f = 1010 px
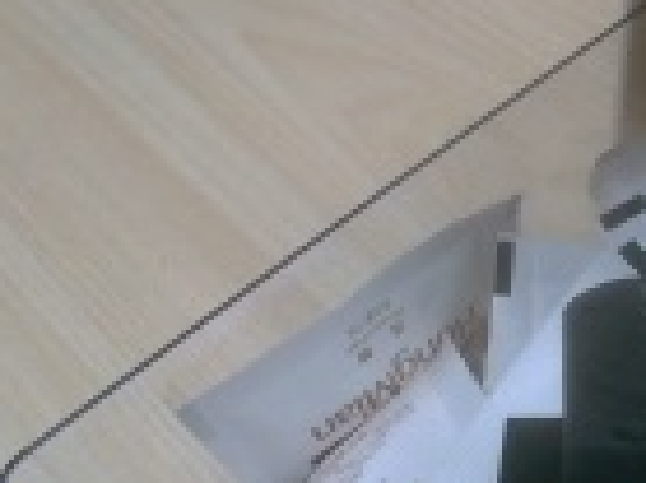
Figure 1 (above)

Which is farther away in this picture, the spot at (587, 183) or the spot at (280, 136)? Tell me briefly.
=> The spot at (280, 136), I'd say.
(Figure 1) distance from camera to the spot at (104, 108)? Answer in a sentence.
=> That's 32.4 centimeters.
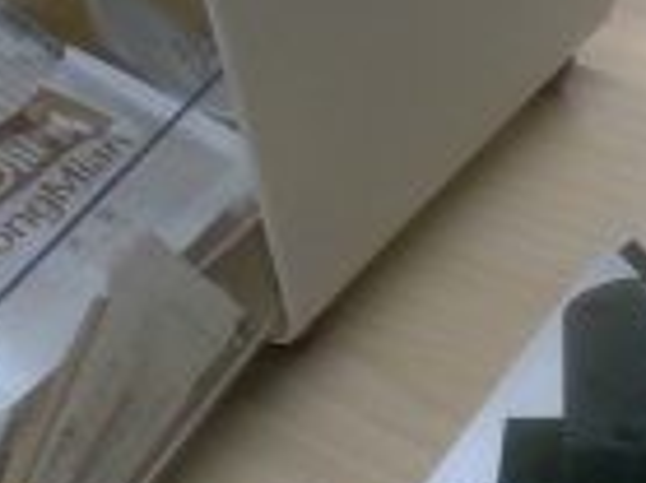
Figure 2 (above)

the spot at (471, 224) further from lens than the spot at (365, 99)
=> yes
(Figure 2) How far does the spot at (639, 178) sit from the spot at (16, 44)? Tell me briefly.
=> 15.2 centimeters or so.
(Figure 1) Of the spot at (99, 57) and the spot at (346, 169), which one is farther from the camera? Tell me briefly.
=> Probably the spot at (99, 57).
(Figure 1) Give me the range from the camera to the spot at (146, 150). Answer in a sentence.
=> It's about 30.6 centimeters away.
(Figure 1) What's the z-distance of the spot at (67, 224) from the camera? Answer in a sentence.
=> I'd estimate 28.7 centimeters.
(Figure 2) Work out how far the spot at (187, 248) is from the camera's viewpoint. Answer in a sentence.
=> Its depth is about 19.1 centimeters.
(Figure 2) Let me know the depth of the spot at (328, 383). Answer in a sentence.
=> It's about 23.1 centimeters away.
